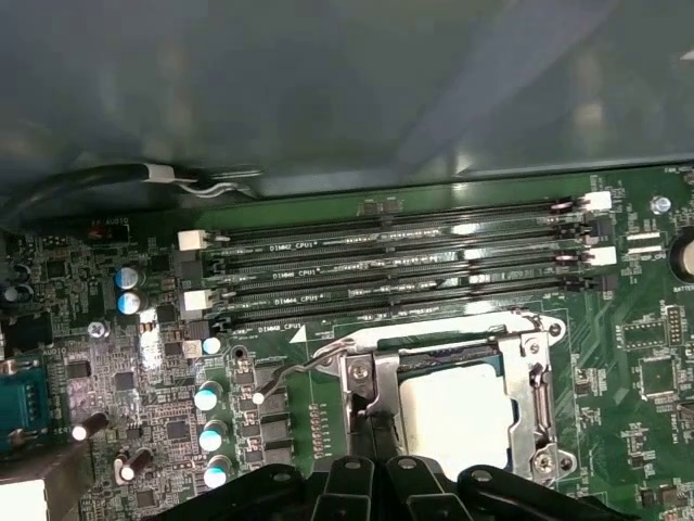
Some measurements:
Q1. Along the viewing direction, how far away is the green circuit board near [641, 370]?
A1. 7.1 inches

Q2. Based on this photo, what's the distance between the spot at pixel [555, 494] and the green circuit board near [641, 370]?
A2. 4.6 inches

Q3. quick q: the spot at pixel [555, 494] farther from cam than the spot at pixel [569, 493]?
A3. Nope

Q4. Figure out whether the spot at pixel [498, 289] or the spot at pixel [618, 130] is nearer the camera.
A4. The spot at pixel [618, 130]

